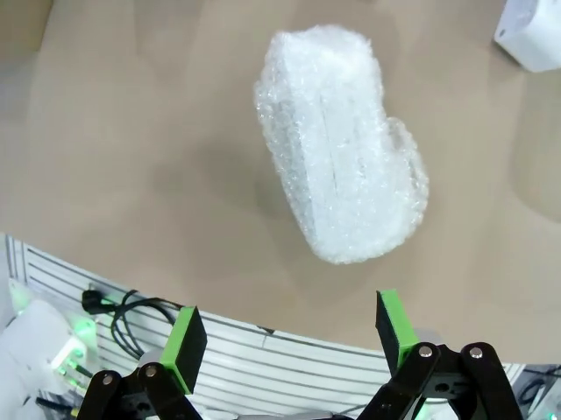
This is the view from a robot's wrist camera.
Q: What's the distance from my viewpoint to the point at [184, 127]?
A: 25.2 centimeters or so.
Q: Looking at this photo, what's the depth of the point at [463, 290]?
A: About 27.7 centimeters from the camera.
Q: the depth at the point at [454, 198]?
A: I'd estimate 25.5 centimeters.
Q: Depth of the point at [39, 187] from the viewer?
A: The camera is 27.4 centimeters from the point at [39, 187].
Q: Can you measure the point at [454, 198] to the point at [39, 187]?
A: It comes to 41.9 centimeters.
